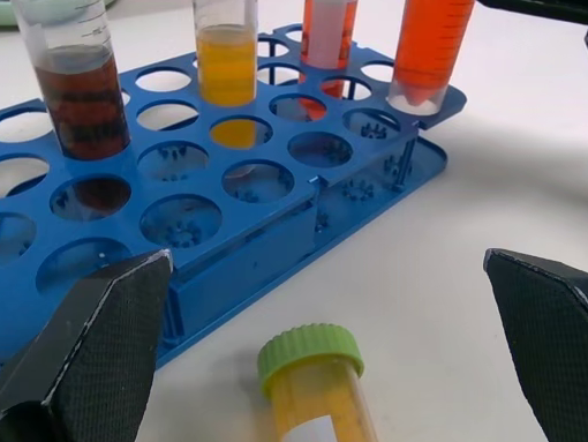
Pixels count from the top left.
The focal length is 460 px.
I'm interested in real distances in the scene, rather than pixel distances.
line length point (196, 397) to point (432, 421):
8.1 centimetres
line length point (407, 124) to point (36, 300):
17.4 centimetres
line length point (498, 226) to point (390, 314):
8.6 centimetres
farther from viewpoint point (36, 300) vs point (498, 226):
point (498, 226)
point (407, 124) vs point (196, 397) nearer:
point (196, 397)
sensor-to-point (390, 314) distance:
18.7 centimetres
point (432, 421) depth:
15.3 centimetres
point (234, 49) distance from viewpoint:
20.5 centimetres
